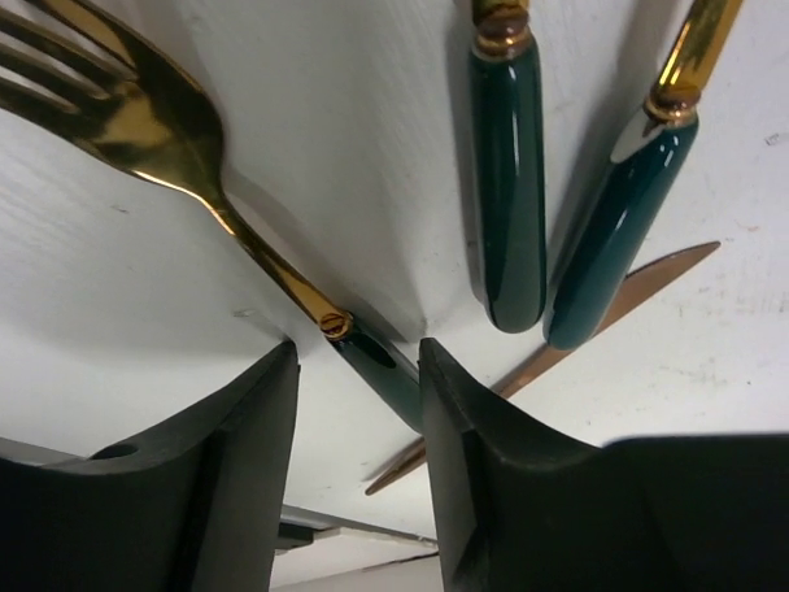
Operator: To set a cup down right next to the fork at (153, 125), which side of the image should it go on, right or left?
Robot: left
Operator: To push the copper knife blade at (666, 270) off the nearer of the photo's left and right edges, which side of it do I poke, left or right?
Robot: left
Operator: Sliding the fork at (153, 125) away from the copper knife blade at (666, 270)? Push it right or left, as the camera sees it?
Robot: left
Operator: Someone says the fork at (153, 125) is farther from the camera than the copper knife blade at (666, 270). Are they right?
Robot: no
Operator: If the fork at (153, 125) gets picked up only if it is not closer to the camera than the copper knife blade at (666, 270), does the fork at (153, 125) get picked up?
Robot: no
